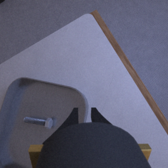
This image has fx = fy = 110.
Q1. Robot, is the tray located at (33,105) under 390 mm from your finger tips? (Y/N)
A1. Y

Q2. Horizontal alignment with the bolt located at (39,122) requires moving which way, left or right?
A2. left

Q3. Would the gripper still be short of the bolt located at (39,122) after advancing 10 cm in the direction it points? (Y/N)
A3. N

